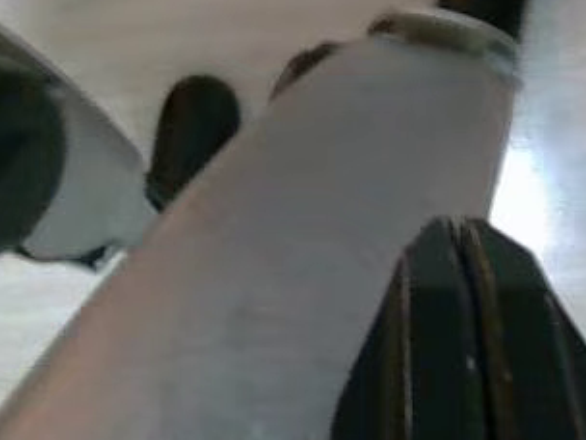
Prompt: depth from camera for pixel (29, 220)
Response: Approx. 14.9 in.

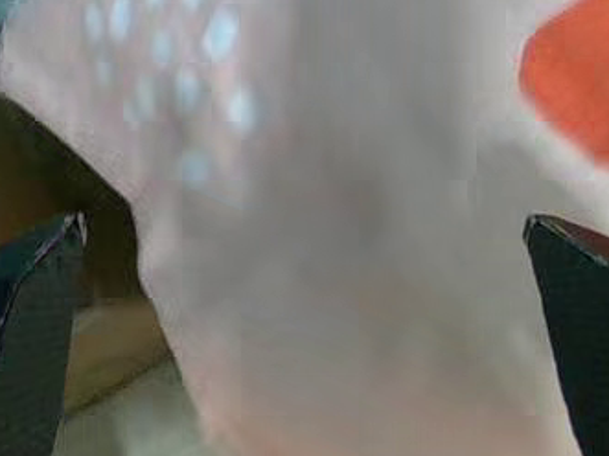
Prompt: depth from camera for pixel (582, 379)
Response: Approx. 4.1 in.

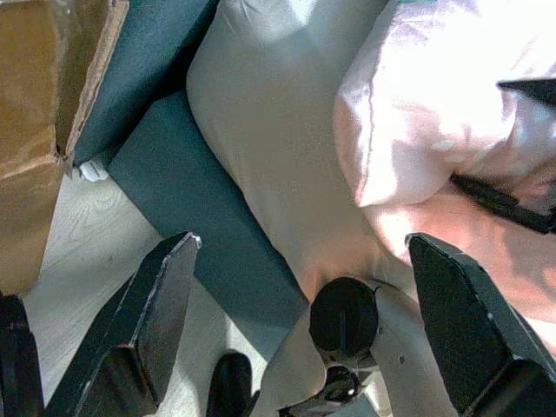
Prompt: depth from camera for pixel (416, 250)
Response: Approx. 4.2 in.

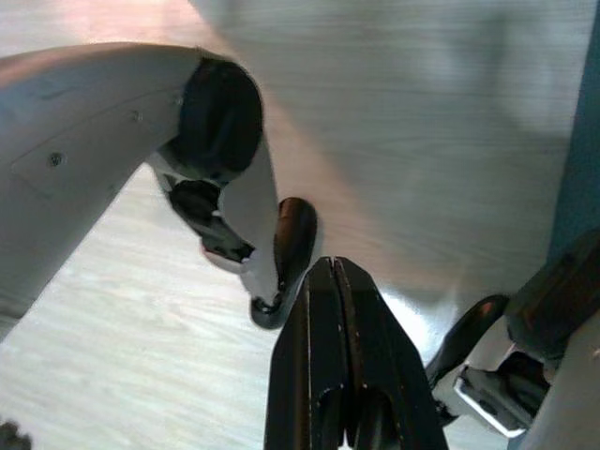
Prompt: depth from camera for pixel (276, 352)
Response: Approx. 2.9 in.

